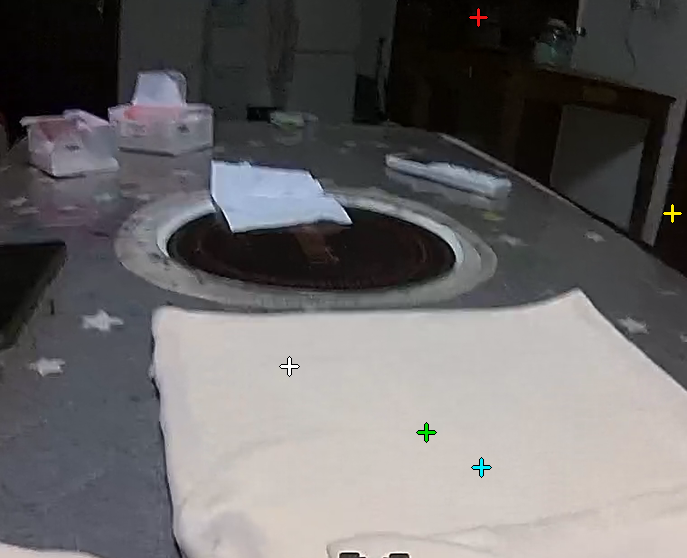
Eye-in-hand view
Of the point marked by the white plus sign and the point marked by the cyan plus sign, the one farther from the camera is the point marked by the white plus sign.
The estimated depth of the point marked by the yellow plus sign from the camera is 241.0 cm.
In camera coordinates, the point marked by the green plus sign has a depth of 29.4 cm.
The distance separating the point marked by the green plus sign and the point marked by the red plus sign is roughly 409.3 cm.
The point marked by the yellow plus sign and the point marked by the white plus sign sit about 247.1 cm from each other.
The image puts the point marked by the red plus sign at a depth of 392.5 cm.
